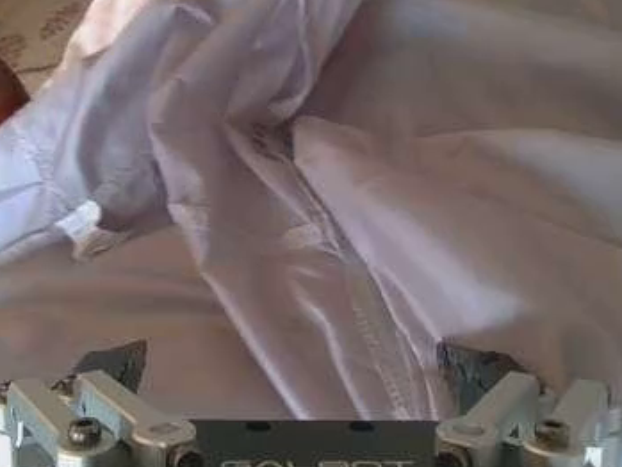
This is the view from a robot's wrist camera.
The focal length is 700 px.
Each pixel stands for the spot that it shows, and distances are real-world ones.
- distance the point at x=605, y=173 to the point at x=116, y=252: 230 mm.
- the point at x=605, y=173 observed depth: 215 mm.
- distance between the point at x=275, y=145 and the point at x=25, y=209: 151 mm.
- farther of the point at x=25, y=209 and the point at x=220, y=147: The point at x=25, y=209.
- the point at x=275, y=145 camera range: 312 mm.
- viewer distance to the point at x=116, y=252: 347 mm.
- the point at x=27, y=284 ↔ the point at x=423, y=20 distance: 237 mm.
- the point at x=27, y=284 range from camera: 346 mm.
